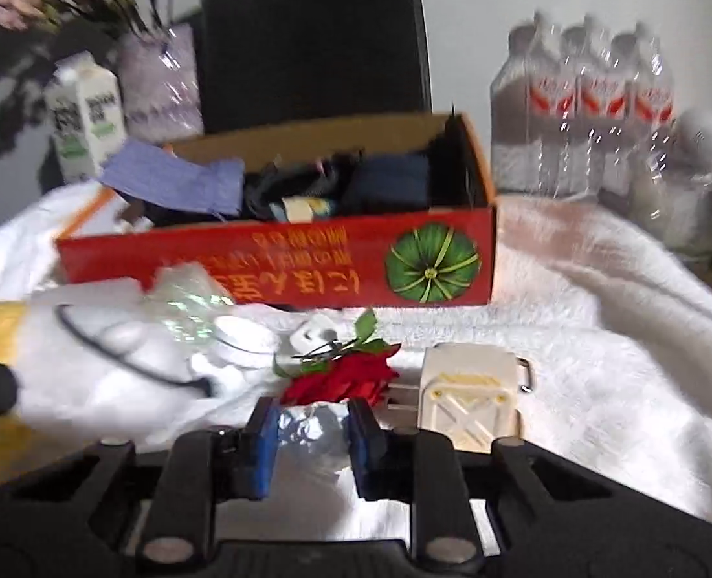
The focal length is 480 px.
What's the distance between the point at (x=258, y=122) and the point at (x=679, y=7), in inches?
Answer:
21.4in
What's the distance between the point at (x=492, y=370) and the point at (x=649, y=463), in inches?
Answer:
3.5in
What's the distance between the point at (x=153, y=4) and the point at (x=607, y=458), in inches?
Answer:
23.8in
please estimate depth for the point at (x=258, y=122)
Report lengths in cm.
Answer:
51.9cm
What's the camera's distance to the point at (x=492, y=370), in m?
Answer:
0.198m
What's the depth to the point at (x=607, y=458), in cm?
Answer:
18.4cm
